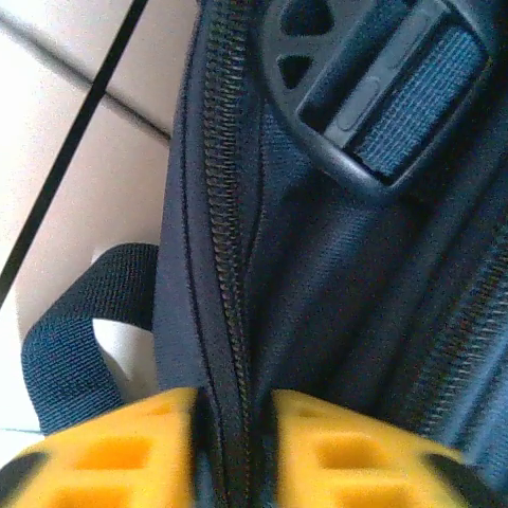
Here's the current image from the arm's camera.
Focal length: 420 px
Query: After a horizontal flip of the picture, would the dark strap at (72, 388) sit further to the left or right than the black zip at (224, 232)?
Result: right
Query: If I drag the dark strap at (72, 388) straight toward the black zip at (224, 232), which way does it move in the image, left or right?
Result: right
